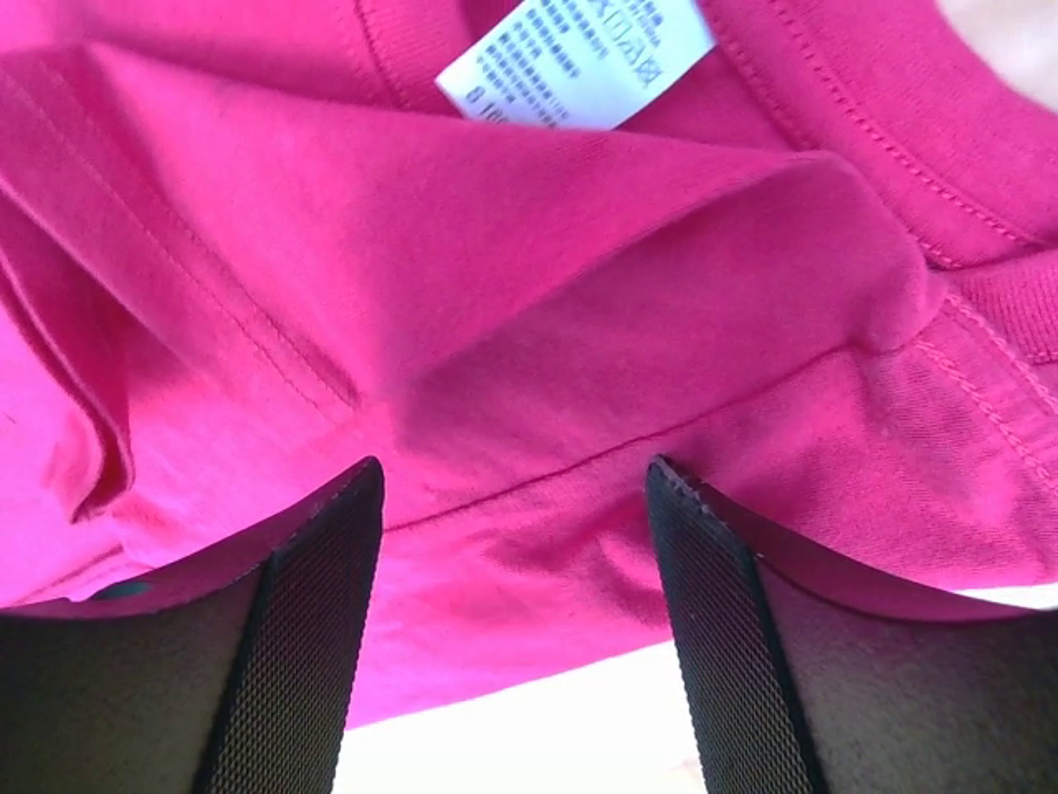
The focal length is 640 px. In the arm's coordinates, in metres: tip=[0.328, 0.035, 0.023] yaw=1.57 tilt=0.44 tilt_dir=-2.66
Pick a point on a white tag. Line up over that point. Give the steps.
White tag: at (577, 57)
Spot straight below the gripper: (521, 471)
Error right in the picture ≈ 0.011 m
Error up in the picture ≈ 0.088 m
Picture right, in the arm's axes = (cos(yaw), sin(yaw)) = (cos(1.57), sin(1.57)) = (0.001, 1.000)
Picture up, in the arm's axes = (-sin(yaw), cos(yaw)) = (-1.000, 0.001)
Move = error right × picture right + error up × picture up = 0.011 × (0.001, 1.000) + 0.088 × (-1.000, 0.001) = (-0.088, 0.011) m
New position = tip + move = (0.328, 0.035) + (-0.088, 0.011) = (0.240, 0.046) m
Distance to move = √((-0.088)² + 0.011²) = 0.089 m
Lined up to begin with (within 0.02 m)? 0.089 ≥ 0.02, so no
